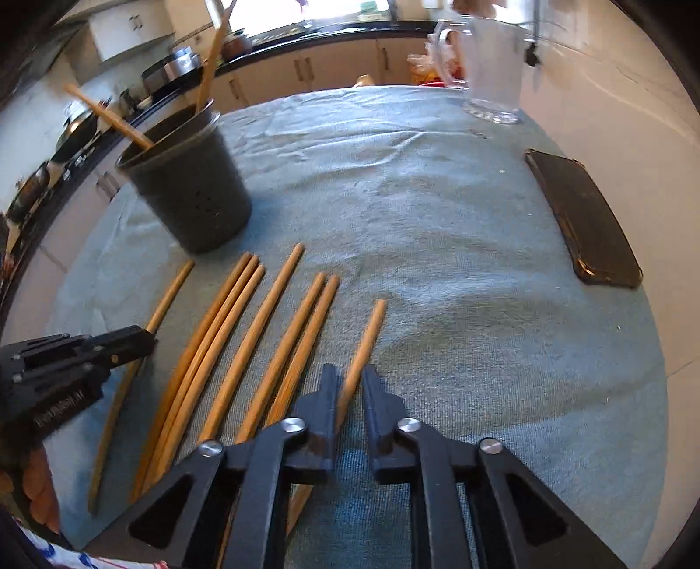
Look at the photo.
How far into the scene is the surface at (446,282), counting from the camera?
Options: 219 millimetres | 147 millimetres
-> 147 millimetres
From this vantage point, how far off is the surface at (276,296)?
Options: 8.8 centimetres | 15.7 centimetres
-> 15.7 centimetres
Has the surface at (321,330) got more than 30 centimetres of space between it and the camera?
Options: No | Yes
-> No
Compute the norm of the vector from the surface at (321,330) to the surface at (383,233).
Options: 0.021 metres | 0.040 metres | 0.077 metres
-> 0.077 metres
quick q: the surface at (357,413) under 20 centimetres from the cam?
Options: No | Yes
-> Yes
